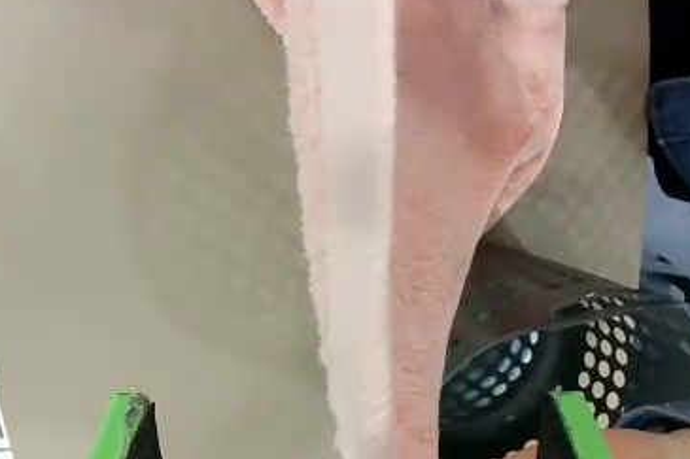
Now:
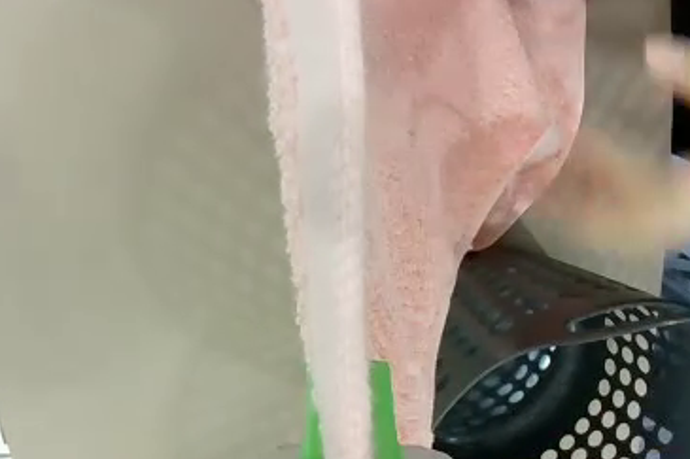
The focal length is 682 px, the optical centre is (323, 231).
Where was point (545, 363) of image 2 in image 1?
[527, 357]
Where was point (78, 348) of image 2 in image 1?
[78, 341]
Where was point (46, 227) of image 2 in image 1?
[48, 223]
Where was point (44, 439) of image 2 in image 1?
[43, 430]
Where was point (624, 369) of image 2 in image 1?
[603, 361]
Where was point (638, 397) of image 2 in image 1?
[616, 388]
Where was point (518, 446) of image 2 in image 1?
[501, 437]
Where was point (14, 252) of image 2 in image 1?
[17, 247]
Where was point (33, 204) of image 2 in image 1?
[36, 201]
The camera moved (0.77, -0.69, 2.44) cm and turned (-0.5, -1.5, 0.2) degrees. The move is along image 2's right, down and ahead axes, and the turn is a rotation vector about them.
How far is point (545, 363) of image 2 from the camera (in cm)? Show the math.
Match in image 1: (527, 357)
Lens distortion: too large to triangulate
Depth by eye ≈ 58.4 cm
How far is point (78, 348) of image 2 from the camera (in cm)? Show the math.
Match in image 1: (78, 341)
Lens distortion: too large to triangulate
Depth by eye ≈ 51.7 cm
